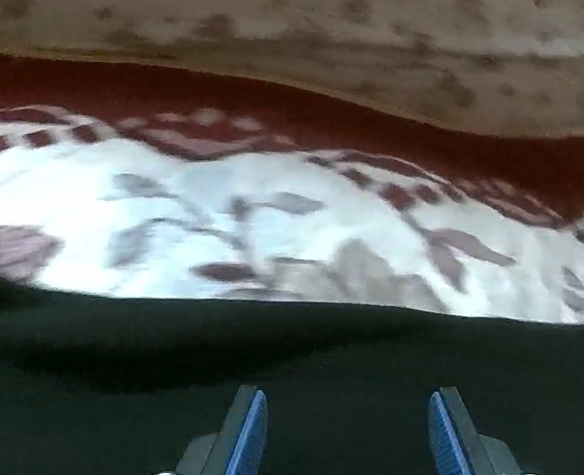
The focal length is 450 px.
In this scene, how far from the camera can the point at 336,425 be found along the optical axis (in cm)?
14.9

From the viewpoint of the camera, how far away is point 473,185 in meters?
0.366

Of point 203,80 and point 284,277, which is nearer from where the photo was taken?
point 284,277

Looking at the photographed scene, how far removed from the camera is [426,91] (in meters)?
0.407

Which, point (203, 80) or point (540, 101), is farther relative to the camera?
point (540, 101)

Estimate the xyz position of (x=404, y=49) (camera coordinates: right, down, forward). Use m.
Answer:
(0.097, -0.174, 0.379)

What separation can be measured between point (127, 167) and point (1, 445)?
17.8cm

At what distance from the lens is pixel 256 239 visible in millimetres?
235

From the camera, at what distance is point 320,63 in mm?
378

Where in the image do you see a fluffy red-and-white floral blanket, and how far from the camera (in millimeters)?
(279, 231), 242 millimeters

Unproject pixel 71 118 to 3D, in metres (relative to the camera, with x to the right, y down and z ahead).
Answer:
(-0.153, -0.085, 0.281)

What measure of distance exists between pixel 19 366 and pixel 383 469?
0.139 meters

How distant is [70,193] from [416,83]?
31.6 centimetres

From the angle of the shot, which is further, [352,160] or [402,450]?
[352,160]

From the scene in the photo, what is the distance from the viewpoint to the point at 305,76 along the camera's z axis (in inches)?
15.12

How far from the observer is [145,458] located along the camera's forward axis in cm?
12.7

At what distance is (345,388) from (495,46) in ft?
1.247

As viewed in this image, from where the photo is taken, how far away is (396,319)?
0.624 feet
